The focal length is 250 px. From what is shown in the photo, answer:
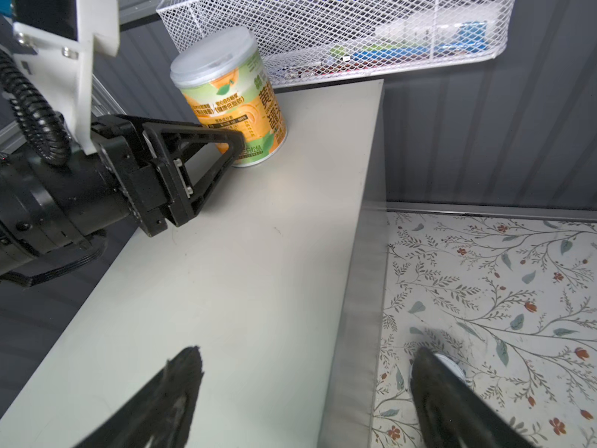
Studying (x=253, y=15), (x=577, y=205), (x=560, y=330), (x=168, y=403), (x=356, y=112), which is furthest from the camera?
(x=577, y=205)

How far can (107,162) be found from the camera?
15.6 centimetres

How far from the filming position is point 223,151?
24.1 centimetres

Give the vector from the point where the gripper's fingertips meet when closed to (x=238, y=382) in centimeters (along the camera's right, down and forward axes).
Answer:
(-3.4, 3.3, 4.5)

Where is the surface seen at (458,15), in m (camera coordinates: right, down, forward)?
(0.162, -0.198, 0.245)

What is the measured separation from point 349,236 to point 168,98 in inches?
24.18

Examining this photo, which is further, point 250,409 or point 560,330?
point 560,330

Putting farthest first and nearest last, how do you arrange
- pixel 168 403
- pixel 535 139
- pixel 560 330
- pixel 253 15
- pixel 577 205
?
pixel 577 205 → pixel 535 139 → pixel 560 330 → pixel 253 15 → pixel 168 403

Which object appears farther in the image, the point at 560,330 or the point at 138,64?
the point at 138,64

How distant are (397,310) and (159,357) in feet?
1.36

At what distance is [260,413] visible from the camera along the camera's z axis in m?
0.13

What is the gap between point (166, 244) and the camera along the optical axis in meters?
0.22

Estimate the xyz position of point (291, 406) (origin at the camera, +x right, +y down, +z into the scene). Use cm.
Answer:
(-0.3, 8.4, 12.6)

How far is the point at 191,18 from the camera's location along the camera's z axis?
0.30 meters

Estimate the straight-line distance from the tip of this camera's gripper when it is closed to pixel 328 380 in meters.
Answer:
0.04

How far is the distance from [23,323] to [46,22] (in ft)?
2.29

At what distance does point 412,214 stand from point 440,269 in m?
0.14

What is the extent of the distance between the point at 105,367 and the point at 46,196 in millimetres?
108

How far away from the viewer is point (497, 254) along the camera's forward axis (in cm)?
46.5

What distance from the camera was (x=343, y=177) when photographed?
0.20 meters

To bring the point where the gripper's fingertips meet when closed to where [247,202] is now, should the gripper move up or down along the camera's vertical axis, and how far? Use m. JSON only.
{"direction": "up", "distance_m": 0.066}

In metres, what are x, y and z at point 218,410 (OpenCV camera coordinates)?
(-0.042, 0.092, 0.136)

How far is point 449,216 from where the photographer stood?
21.20 inches

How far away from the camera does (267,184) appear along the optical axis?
0.741ft

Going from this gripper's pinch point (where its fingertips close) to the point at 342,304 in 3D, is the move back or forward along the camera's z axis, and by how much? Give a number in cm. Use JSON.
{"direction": "forward", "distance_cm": 5.1}

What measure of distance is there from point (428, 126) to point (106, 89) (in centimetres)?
75.4

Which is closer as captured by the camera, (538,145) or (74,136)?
(74,136)
